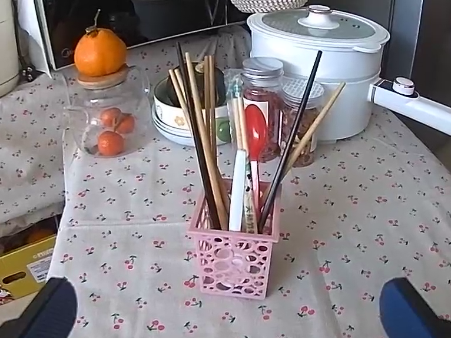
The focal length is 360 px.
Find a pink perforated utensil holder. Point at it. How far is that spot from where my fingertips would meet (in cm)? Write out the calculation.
Where the fingertips would meet: at (226, 273), depth: about 13.1 cm
Pink perforated utensil holder: at (234, 261), depth: about 32.5 cm
Forward = object depth - fingertip depth = 32.5 - 13.1 = 19.4 cm
Right of the fingertips: about 0.7 cm
Down from the fingertips: about 4.0 cm
Distance = sqrt(forward^2 + right^2 + down^2) = sqrt(19.4^2 + 0.7^2 + 4.0^2) = 19.8 cm
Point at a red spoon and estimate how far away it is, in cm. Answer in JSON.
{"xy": [257, 126], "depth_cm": 34.1}
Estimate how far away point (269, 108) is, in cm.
49.1
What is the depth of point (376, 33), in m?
0.500
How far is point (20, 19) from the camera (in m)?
0.567
